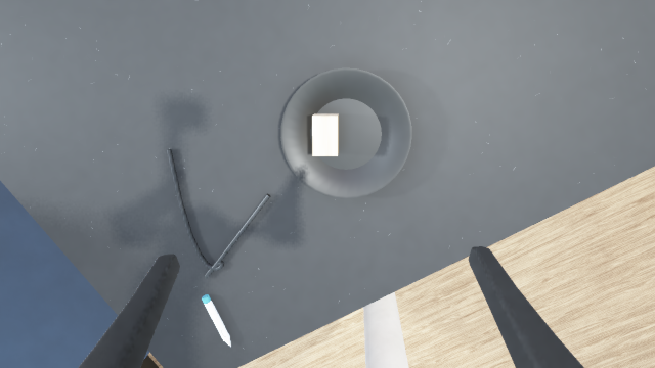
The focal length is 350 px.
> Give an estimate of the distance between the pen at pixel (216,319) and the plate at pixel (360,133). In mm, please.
328 millimetres
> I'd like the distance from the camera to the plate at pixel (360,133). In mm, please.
414 millimetres
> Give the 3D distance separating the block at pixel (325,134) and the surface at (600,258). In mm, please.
1449 millimetres
